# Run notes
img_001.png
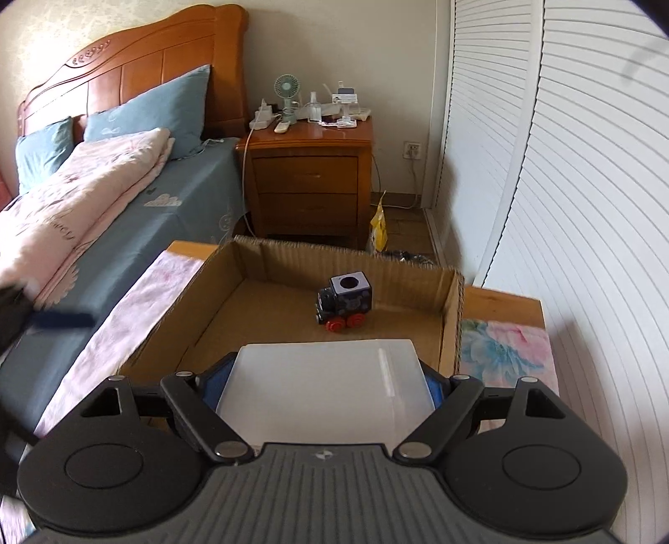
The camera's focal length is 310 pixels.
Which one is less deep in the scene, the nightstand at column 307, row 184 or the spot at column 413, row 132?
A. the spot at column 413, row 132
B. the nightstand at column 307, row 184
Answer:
B
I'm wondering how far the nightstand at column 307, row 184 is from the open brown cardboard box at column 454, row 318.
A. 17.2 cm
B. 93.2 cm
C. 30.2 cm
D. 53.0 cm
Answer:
B
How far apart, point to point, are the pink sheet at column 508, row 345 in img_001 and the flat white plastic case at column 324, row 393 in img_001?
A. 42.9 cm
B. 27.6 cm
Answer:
B
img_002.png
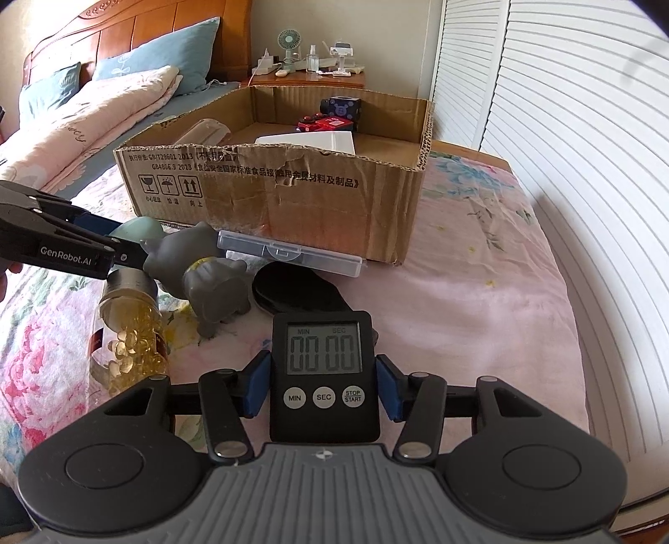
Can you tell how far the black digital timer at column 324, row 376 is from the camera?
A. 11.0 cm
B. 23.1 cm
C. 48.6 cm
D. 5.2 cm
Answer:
A
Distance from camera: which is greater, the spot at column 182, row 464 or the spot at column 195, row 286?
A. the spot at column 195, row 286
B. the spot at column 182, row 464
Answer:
A
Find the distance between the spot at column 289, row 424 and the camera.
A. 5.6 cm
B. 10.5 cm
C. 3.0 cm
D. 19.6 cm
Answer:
B
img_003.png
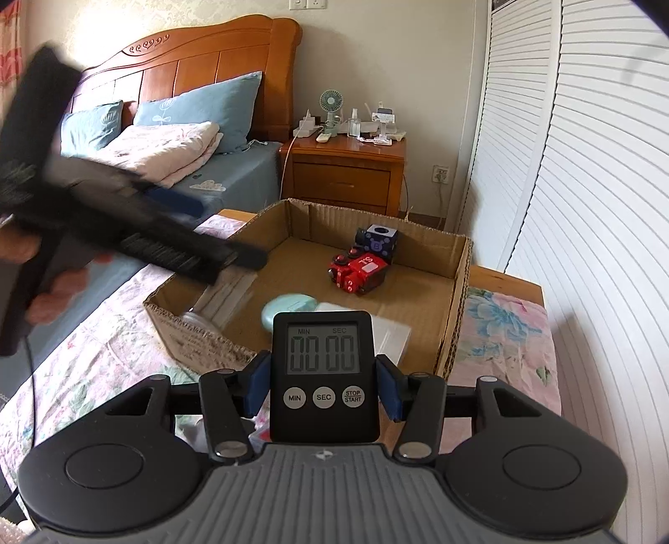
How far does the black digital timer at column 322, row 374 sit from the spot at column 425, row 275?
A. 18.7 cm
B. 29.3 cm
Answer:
B
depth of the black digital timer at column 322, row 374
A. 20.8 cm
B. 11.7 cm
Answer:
B
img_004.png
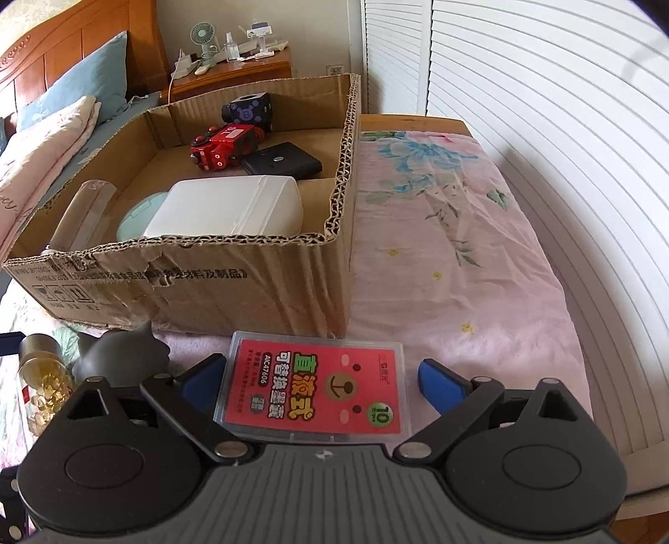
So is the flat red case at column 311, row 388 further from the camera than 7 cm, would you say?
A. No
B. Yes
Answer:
B
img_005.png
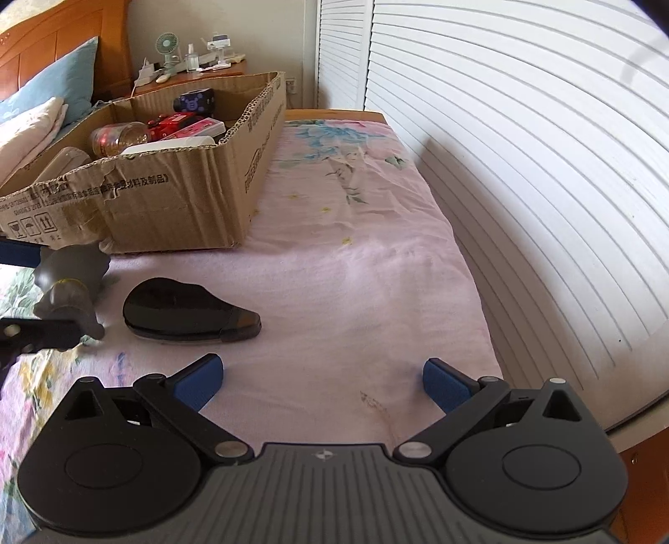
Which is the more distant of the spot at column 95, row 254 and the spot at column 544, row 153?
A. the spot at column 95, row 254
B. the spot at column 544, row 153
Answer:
B
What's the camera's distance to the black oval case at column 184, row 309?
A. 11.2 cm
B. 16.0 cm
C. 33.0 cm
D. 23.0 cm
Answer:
B
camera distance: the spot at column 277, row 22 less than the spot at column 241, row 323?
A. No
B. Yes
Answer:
A
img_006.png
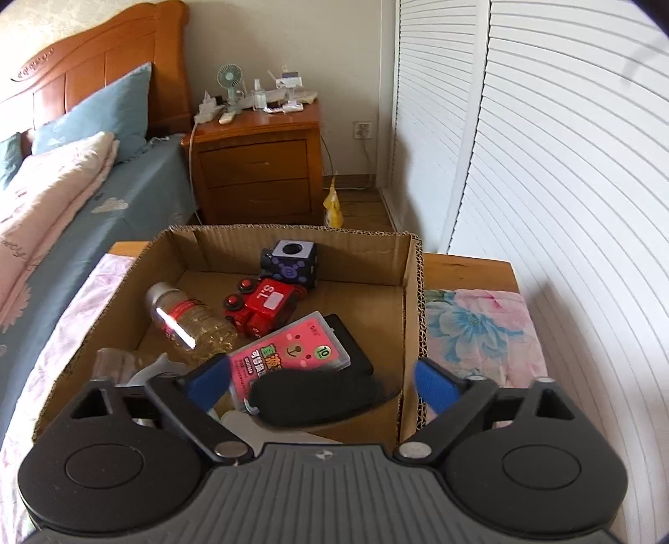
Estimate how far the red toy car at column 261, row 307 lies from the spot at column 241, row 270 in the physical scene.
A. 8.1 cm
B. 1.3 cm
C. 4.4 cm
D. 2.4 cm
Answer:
A
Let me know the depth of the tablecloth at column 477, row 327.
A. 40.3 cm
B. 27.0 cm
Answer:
B
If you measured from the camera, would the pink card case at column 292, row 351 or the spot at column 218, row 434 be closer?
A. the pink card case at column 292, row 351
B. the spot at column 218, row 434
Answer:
B
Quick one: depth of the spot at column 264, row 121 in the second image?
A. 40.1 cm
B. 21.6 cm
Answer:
A
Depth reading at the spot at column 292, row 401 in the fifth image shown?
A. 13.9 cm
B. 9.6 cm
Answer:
A
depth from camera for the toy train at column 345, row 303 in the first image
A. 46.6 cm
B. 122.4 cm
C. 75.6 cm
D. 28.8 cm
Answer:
D
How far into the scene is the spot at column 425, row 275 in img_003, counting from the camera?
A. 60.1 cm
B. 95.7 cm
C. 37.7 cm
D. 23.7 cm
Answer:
C
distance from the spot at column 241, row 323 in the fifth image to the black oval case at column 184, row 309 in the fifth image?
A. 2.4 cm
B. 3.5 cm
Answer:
B
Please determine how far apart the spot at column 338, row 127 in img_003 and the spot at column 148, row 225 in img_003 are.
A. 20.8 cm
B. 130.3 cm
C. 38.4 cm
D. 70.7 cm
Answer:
B
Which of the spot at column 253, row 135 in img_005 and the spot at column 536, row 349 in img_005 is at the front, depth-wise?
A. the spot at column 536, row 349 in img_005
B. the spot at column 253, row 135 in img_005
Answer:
B
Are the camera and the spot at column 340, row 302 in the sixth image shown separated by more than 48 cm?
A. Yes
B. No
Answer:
B
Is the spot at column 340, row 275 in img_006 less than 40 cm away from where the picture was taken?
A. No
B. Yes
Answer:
B
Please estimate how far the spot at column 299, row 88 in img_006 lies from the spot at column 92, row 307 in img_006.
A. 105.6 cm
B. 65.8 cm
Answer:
A
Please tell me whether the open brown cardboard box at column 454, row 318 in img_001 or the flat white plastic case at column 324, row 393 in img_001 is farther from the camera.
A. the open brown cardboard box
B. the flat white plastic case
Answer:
A
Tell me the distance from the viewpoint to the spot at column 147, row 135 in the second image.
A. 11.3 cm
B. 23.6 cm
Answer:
B
